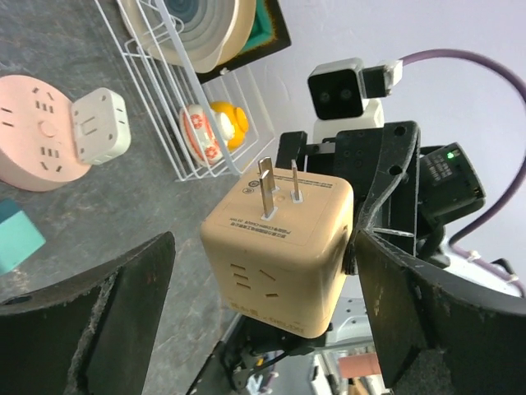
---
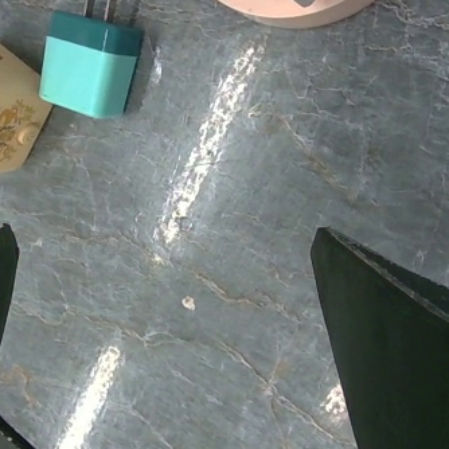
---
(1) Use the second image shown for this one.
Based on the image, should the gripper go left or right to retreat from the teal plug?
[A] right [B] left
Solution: [A]
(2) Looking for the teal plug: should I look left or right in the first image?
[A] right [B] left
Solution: [B]
